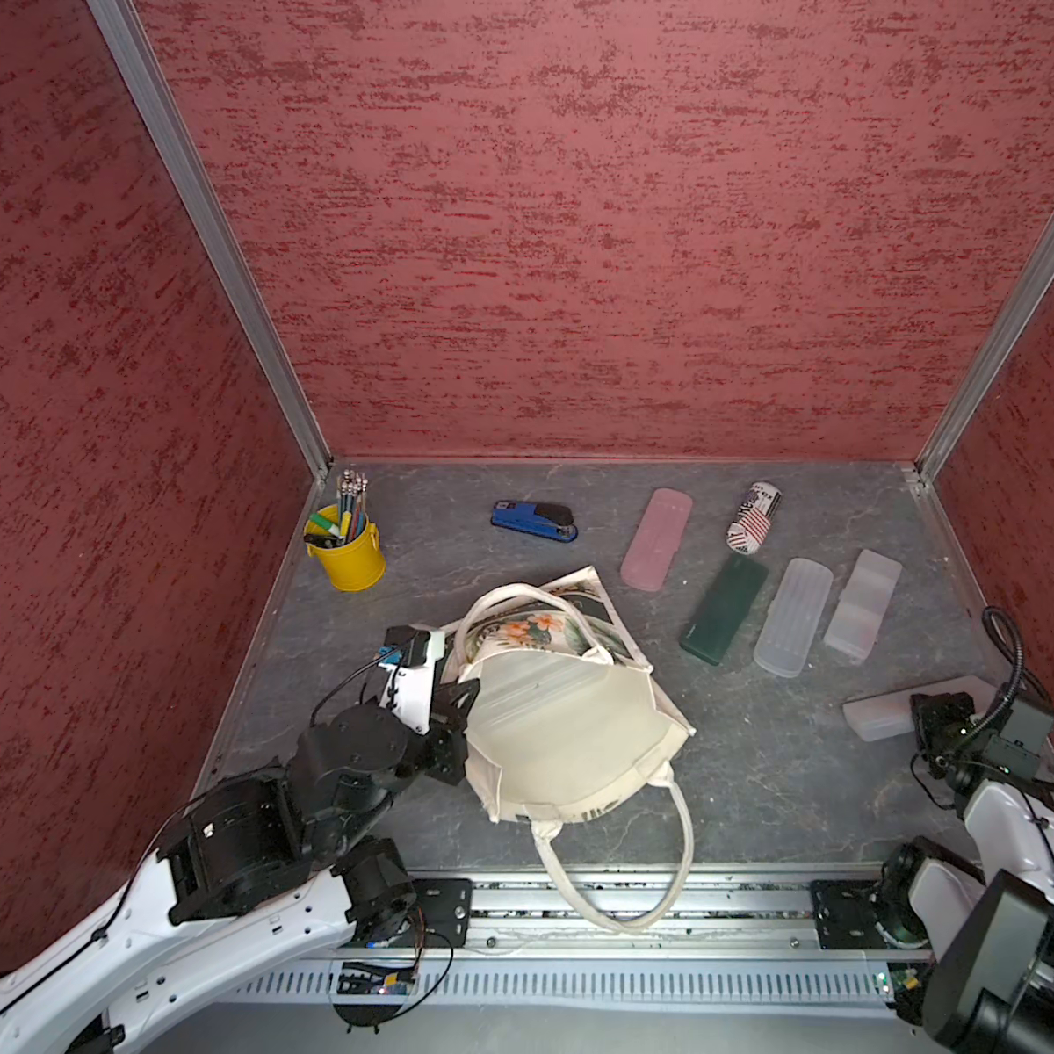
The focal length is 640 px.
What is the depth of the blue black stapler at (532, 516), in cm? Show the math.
Actual span: about 15.8 cm
Opposite edges: (488, 508), (575, 524)
Span in pixels = sqrt((575 - 488)^2 + (524 - 508)^2) = 88 px
Distance = focal length * actual span / span in pixels = 640 * 15.8 / 88 = 114.9 cm
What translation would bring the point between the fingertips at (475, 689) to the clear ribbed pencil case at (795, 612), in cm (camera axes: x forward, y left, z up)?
34.8, -44.5, 3.1
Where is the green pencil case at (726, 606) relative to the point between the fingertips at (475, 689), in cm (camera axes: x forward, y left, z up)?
36.4, -33.8, 3.9
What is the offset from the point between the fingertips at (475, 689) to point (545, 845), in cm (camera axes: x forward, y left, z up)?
3.6, -7.1, -18.3
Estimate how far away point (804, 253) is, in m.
0.936
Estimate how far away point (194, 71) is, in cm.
76.6
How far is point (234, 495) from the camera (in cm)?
98.4
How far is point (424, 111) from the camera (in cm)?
78.6
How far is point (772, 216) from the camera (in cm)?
88.9
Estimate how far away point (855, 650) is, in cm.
97.1
